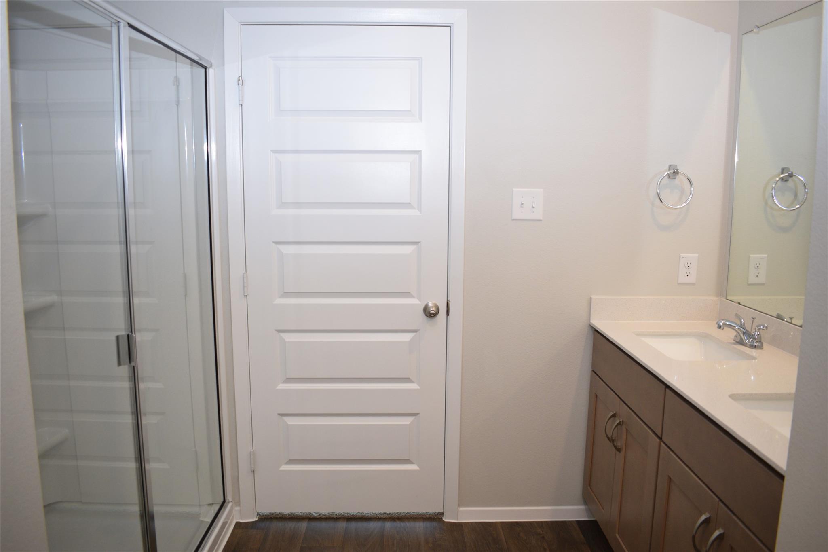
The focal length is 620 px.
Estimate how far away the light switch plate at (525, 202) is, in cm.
251.1
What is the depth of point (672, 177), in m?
2.450
